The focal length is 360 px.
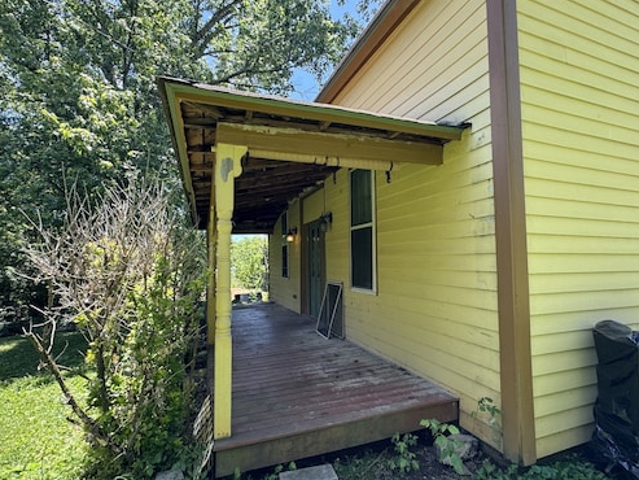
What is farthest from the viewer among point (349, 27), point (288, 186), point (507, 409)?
point (349, 27)

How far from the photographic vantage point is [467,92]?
3.17 metres

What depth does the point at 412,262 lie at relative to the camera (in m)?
3.92

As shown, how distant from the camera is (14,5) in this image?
915 centimetres

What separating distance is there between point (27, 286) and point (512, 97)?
1265cm

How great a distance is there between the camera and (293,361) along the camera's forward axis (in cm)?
456

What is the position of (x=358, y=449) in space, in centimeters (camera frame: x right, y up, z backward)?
(35, -182, -311)

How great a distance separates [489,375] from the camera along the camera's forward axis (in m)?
2.82

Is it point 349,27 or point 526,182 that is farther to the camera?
point 349,27

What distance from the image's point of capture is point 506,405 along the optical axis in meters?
2.62

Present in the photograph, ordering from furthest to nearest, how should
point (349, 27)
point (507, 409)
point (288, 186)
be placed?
point (349, 27) → point (288, 186) → point (507, 409)

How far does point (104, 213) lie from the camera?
3.58m

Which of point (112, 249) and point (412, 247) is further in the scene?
point (412, 247)

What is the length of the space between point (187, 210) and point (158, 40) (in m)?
4.56

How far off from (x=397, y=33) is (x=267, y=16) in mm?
8295

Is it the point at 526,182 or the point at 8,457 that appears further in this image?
the point at 8,457

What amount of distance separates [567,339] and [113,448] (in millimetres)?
3686

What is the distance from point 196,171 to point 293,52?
8.88 m

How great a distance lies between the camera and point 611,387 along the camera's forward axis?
2536 mm

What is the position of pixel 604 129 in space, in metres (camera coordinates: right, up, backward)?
(2.56, 0.99, -3.10)

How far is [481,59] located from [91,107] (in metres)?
7.88

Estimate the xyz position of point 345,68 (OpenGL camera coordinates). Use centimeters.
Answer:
(44, 278, -587)

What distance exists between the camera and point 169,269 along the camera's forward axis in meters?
3.24
